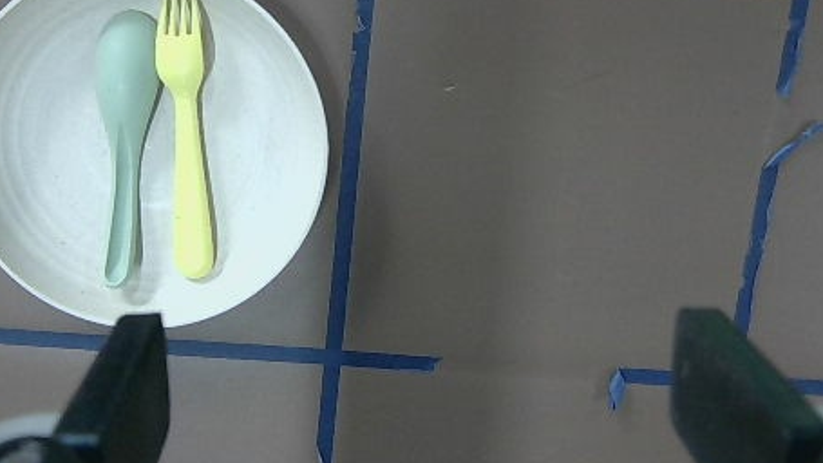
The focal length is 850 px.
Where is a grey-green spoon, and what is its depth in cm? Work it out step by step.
Pixel: (127, 69)
Edges: (128, 11), (128, 275)
Span in pixels = 275 − 11 = 264 px
Physical span ≈ 14.2 cm
Distance = focal length × physical span / span in pixels = 850 × 14.2 / 264 = 45.7 cm
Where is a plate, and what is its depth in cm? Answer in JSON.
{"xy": [26, 132], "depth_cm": 45.5}
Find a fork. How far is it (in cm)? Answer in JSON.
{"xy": [179, 24], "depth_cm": 43.7}
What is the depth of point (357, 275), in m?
0.484
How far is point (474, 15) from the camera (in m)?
0.456
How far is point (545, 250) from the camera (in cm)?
48.3
